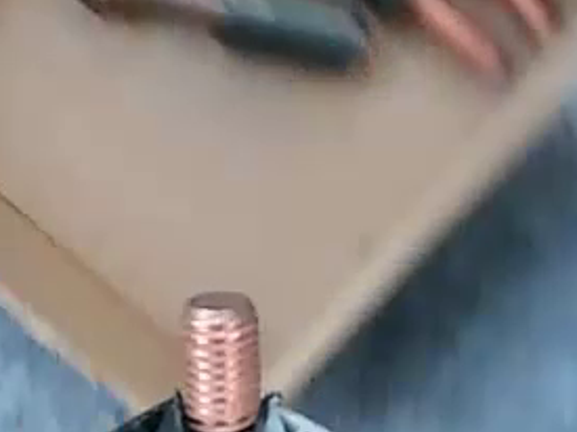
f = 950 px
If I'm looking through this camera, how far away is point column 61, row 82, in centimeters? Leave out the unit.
25.2
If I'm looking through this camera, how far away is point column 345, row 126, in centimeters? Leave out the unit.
24.3
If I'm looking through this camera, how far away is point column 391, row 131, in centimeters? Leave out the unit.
24.2
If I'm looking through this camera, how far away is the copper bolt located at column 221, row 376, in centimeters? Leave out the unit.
11.3
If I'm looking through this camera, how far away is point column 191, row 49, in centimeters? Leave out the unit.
24.7
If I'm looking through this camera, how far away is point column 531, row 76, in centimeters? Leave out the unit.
23.6
